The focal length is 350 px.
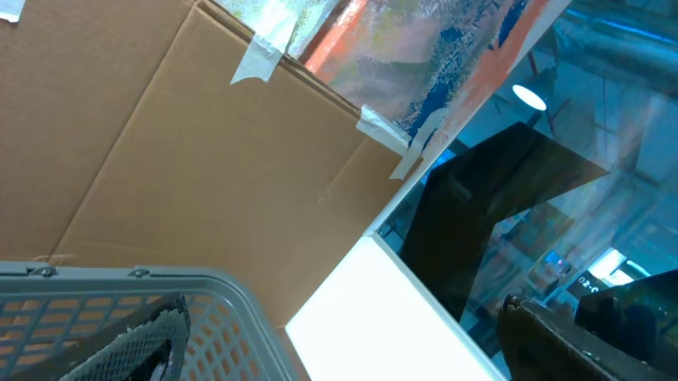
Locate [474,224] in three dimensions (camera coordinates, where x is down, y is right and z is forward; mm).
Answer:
(75, 294, 763)

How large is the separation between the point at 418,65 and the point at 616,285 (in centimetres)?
52.5

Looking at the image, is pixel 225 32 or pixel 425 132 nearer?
pixel 225 32

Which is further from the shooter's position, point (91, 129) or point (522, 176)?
point (522, 176)

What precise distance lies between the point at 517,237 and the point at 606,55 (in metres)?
0.404

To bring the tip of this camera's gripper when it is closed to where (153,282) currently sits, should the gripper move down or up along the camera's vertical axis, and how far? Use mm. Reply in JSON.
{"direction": "down", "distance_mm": 87}

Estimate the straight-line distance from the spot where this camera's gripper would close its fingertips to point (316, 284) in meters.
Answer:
0.852

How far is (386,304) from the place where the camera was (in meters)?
0.826

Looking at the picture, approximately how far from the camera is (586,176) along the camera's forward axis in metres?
0.656

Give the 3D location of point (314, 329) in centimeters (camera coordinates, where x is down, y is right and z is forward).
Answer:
(37.1, -7.4, 91.8)

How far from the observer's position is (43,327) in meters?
0.389

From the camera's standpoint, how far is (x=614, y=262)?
602 millimetres

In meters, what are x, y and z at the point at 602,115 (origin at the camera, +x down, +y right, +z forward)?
(-0.146, 0.507, 0.662)

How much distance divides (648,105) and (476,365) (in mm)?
592

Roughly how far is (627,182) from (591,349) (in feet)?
2.391

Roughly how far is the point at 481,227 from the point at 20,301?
753mm

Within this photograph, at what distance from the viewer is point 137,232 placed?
0.527 meters

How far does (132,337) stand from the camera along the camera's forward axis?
72 mm

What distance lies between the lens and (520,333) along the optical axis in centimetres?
8.4

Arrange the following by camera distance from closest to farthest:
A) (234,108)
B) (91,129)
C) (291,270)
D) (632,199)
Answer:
(91,129), (234,108), (632,199), (291,270)

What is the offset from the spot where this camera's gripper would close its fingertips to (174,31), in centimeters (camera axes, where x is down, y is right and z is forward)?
(-21.9, -19.3, 29.9)

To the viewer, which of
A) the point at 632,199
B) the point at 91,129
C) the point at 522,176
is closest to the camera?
the point at 91,129

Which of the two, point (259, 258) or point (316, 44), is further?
point (259, 258)

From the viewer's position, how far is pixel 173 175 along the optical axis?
503mm

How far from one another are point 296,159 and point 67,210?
1.102 feet

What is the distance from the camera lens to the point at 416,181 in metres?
0.869

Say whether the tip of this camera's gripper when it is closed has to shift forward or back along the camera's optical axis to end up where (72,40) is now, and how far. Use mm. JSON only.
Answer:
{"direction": "forward", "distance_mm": 256}
